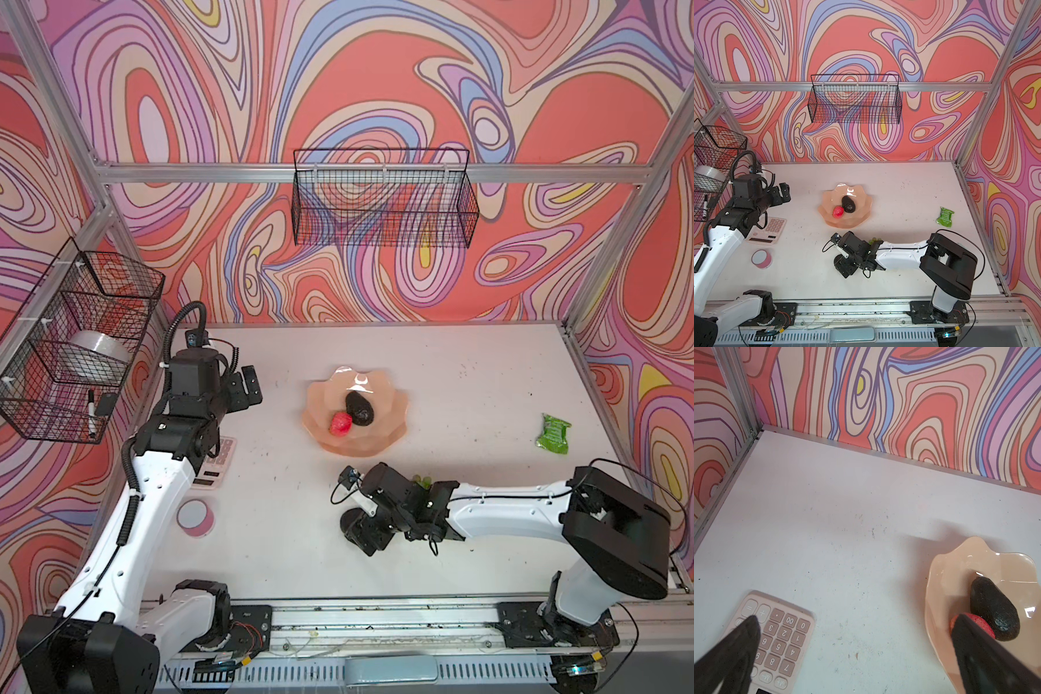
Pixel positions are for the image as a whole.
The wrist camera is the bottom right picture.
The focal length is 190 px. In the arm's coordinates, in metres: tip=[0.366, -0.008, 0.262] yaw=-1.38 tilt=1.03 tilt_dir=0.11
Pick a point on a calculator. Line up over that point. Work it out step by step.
Calculator: at (782, 641)
Where the gripper would land: (829, 641)
Offset right in the picture ≈ -0.069 m
Offset up in the picture ≈ 0.000 m
Picture right, in the arm's axes = (cos(yaw), sin(yaw)) = (cos(-1.38), sin(-1.38)) = (0.190, -0.982)
Picture up, in the arm's axes = (-sin(yaw), cos(yaw)) = (0.982, 0.190)
Move = offset right × picture right + offset up × picture up = -0.069 × (0.190, -0.982) + 0.000 × (0.982, 0.190) = (-0.013, 0.068) m
Goal = tip + move = (0.366, -0.008) + (-0.013, 0.068) = (0.353, 0.060) m
Length of the move = √((-0.013)² + 0.068²) = 0.069 m
Lined up before moving (within 0.02 m)? 0.069 ≥ 0.02, so no
